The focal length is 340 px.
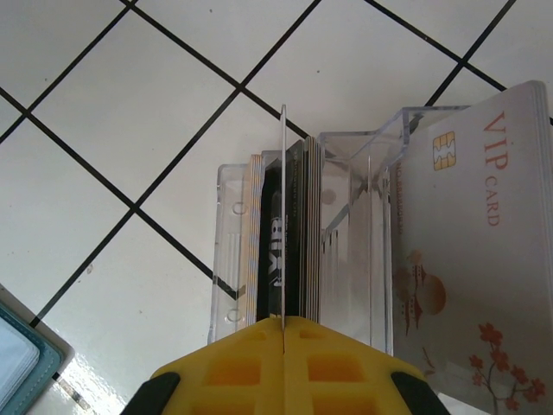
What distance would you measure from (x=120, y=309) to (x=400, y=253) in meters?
0.160

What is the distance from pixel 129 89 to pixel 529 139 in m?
0.216

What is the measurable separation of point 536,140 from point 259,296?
4.10 inches

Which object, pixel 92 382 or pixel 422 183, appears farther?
pixel 92 382

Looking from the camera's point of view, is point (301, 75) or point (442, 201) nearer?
point (442, 201)

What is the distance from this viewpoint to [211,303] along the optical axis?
7.68 inches

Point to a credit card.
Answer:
(283, 216)

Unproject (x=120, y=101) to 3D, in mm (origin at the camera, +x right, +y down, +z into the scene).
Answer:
(-100, -70, 218)

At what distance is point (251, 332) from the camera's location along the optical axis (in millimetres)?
81

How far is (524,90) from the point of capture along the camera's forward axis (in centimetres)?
8.9

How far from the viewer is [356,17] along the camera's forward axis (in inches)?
8.71

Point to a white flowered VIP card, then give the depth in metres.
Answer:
(471, 259), 0.097 metres

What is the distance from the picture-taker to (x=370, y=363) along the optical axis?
0.217 feet

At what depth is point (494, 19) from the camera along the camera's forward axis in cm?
21.7

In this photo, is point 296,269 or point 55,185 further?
point 55,185

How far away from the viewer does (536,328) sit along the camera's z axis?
8.1 cm

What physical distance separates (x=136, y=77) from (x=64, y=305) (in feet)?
0.485

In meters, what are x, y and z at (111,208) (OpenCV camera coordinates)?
(-0.100, -0.001, 0.207)

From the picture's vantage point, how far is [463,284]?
0.099 metres
